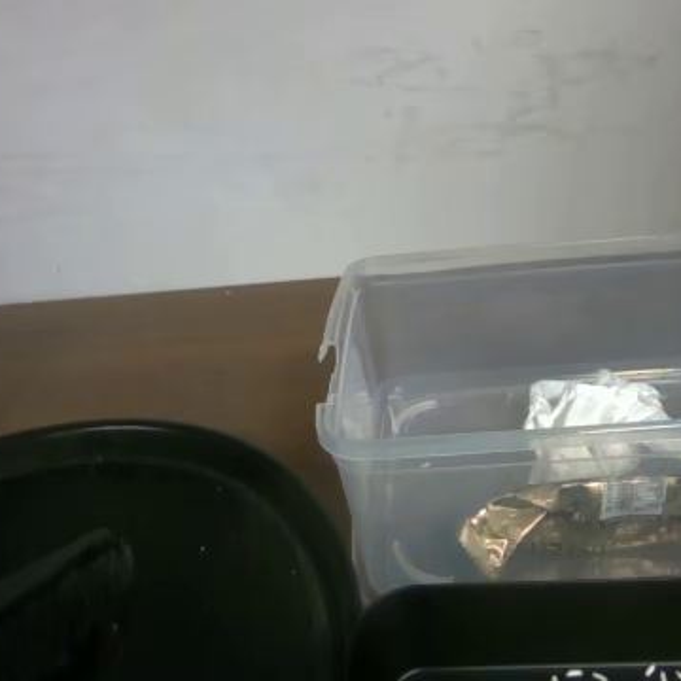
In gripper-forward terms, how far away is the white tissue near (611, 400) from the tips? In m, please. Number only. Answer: 0.218
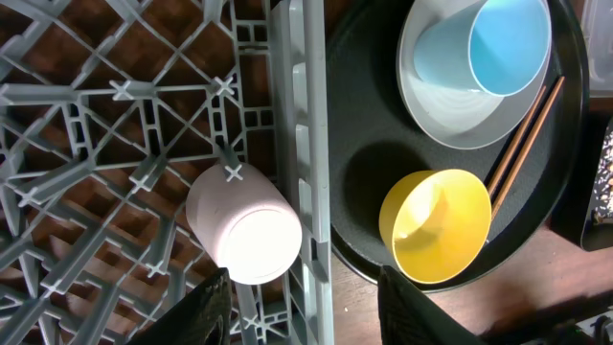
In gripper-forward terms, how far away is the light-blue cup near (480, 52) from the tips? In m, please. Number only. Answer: 0.217
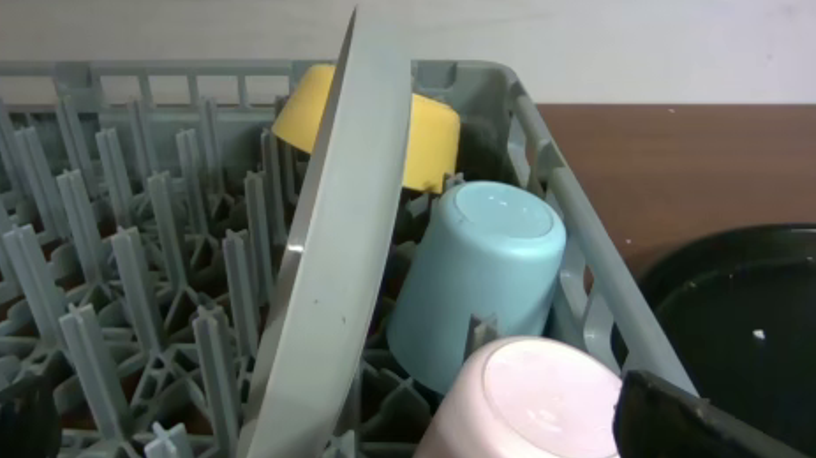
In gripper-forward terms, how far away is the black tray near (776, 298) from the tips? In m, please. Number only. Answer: 0.217
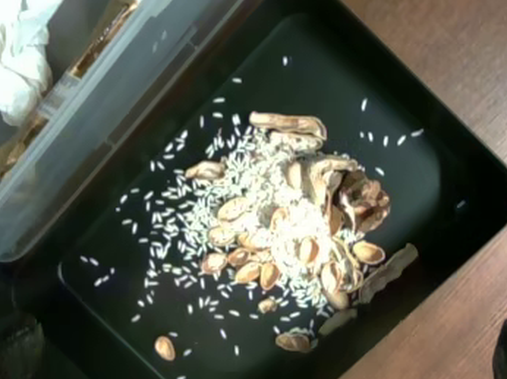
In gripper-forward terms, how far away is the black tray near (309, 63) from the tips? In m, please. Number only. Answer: 0.231
